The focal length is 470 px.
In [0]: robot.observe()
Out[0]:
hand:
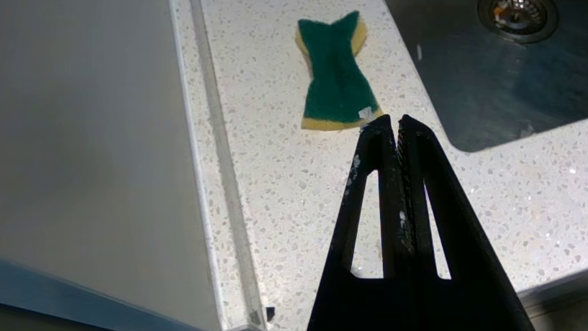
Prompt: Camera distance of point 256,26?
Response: Around 41.7 centimetres.

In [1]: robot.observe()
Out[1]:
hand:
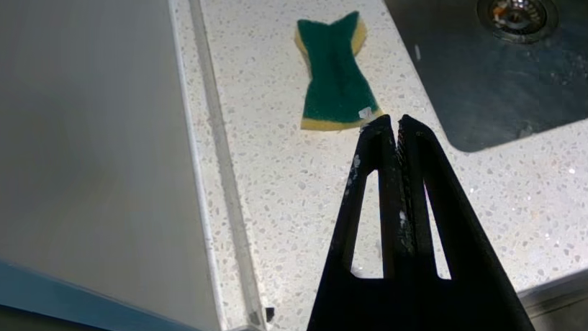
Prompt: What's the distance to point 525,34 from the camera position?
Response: Around 61.1 centimetres.

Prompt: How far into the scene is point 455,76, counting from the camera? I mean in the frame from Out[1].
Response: Around 59.2 centimetres.

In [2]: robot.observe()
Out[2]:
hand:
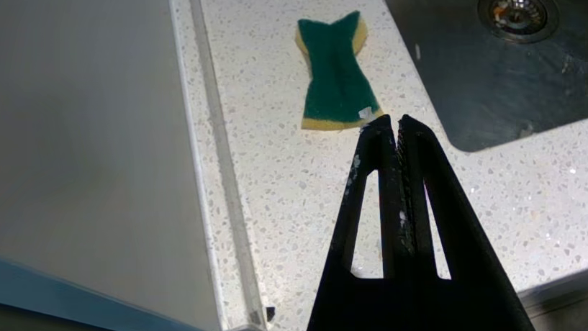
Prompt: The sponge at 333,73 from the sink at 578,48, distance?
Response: Around 43.4 centimetres.

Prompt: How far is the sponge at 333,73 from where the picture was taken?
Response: Around 36.1 centimetres.

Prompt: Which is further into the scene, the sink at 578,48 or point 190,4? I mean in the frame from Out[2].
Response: The sink at 578,48.

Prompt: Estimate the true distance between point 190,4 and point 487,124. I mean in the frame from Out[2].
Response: Around 37.2 centimetres.

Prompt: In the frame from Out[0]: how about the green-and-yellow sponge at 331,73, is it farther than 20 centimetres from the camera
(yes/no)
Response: Yes.

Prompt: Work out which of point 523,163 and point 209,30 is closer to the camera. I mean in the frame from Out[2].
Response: Point 523,163.

